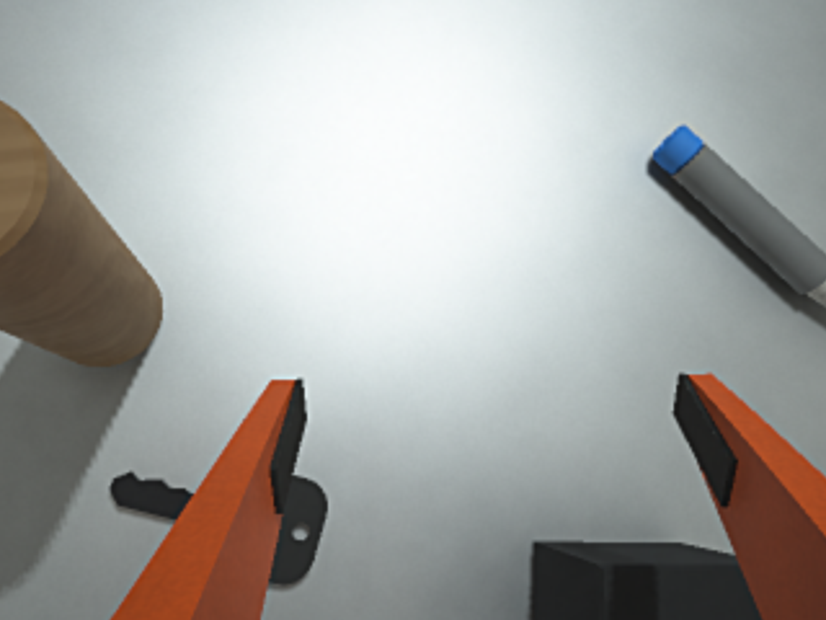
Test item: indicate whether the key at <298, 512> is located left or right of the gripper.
Looks like left.

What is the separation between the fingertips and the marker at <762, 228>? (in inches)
4.5 in.

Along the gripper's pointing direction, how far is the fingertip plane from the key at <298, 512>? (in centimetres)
About 1.8 cm, forward only.

